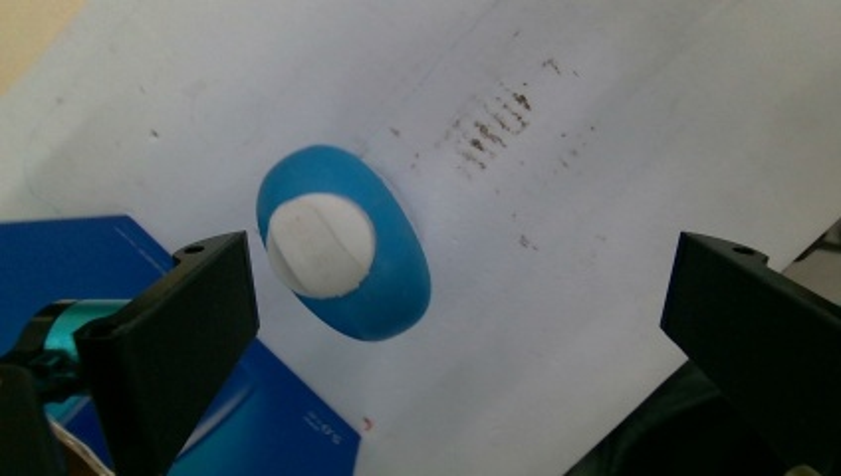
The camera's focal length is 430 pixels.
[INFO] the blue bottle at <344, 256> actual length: 0.081 metres.
